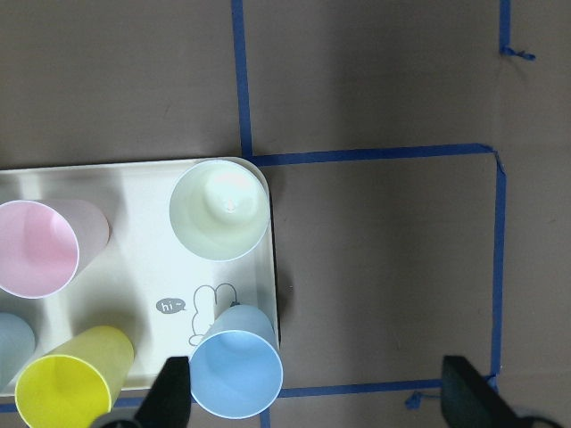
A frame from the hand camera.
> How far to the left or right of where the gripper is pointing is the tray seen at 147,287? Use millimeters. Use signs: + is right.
-151
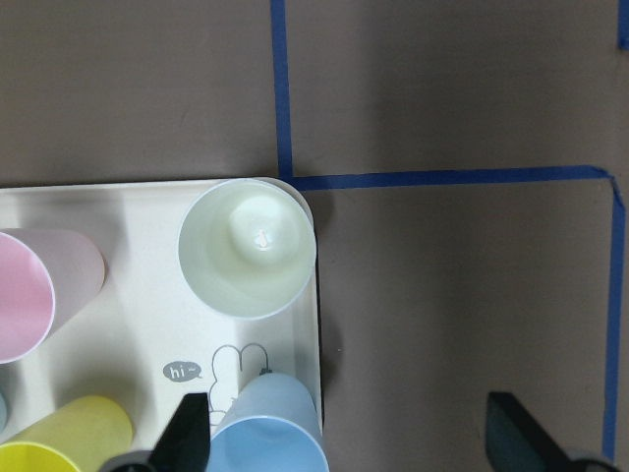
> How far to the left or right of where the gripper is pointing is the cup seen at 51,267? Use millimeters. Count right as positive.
-148
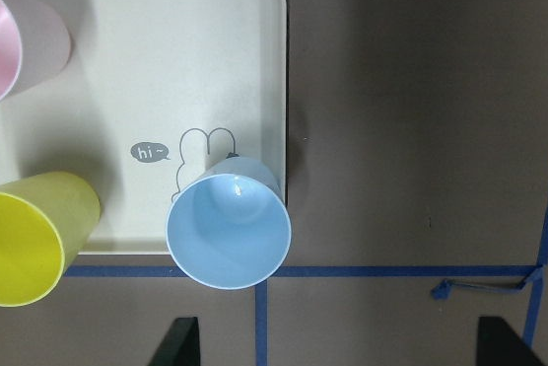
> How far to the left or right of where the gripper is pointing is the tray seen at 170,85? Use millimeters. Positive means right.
-115
